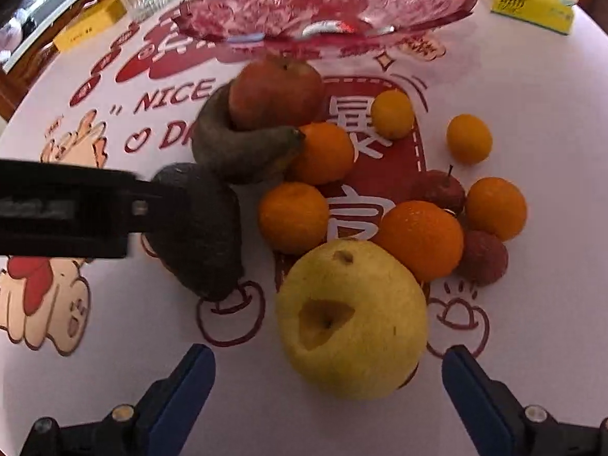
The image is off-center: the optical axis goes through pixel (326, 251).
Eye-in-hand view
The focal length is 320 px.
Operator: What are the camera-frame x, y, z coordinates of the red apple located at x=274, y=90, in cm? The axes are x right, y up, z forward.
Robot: [-3.3, 10.4, 17.1]
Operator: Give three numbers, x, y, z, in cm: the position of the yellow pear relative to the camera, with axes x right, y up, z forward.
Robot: [0.9, -2.1, 11.9]
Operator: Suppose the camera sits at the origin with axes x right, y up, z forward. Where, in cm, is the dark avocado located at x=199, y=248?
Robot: [-6.6, 0.6, 15.3]
